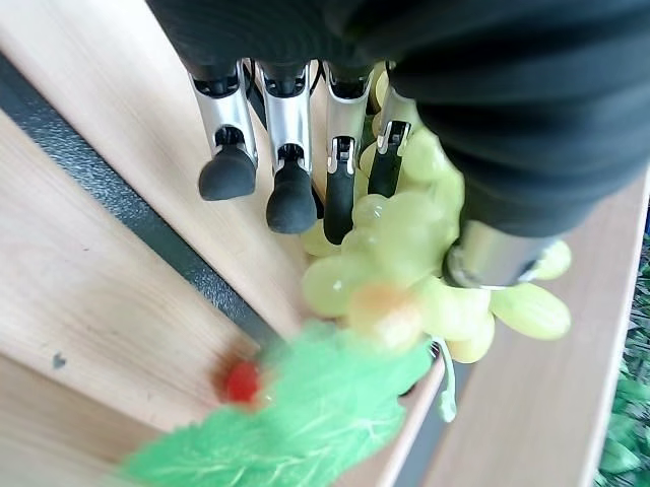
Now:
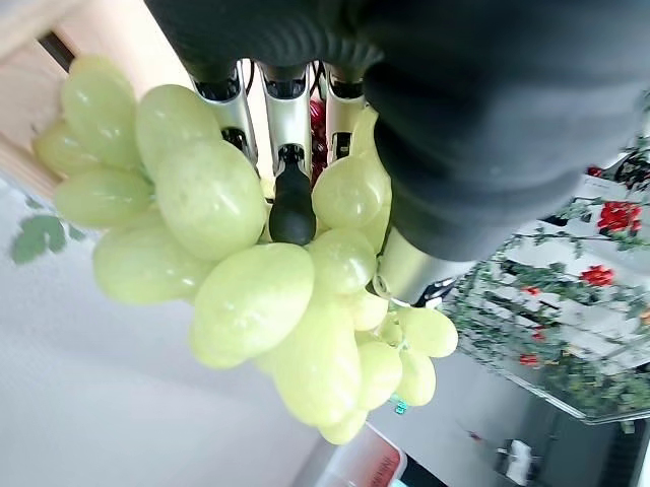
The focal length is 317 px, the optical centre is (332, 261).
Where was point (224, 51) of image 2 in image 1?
on the gripper
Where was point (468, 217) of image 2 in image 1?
on the gripper
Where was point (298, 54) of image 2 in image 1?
on the gripper
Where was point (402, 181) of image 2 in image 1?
on the gripper
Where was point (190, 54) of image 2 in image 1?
on the gripper
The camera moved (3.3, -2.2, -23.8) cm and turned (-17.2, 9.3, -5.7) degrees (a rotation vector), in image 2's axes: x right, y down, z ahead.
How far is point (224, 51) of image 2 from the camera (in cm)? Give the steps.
Same point in image 1: it moves with the camera, so can't triangulate
Depth by eye ≈ 7.7 cm
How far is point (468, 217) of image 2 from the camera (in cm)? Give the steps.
Same point in image 1: it moves with the camera, so can't triangulate
Depth by eye ≈ 6.3 cm
